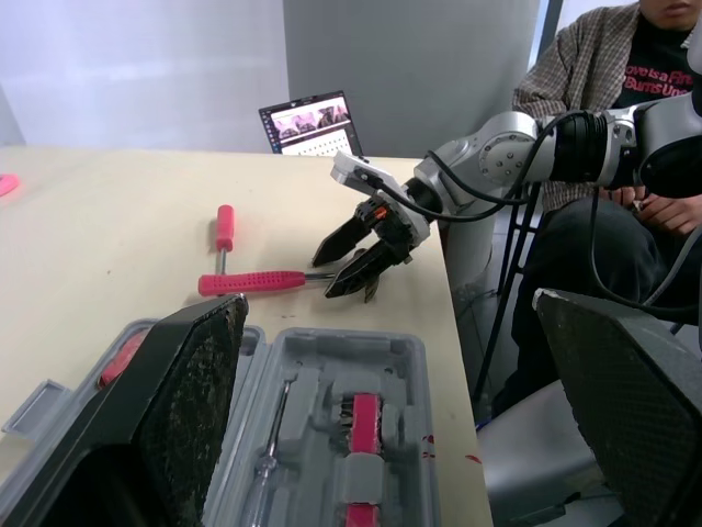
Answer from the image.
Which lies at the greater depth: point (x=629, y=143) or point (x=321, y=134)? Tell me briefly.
I think point (x=321, y=134).
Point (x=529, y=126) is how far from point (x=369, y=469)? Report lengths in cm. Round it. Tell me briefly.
Close to 30 centimetres.
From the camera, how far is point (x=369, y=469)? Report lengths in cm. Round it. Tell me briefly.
Depth: 25 centimetres.
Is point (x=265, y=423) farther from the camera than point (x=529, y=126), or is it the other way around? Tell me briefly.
Point (x=529, y=126) is the more distant one.
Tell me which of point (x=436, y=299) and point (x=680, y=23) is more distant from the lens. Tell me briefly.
Point (x=680, y=23).
